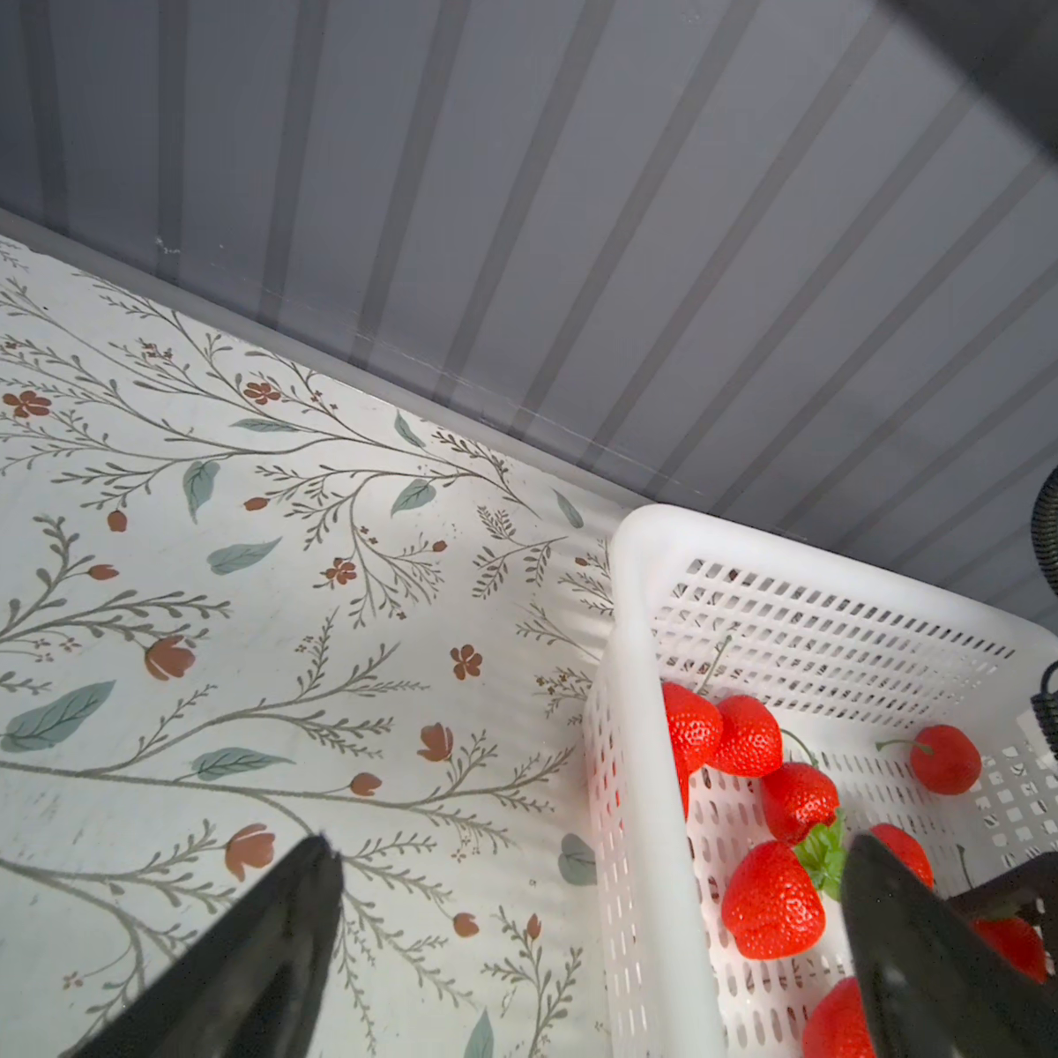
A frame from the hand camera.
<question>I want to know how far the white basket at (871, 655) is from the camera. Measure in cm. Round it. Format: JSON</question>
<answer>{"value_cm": 33}</answer>
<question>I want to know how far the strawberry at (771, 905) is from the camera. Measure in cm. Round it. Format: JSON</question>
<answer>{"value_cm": 24}</answer>
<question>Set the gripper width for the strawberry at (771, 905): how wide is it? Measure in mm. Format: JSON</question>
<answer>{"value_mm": 40}</answer>
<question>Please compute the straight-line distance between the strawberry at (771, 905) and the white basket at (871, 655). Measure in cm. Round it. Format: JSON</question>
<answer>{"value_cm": 14}</answer>
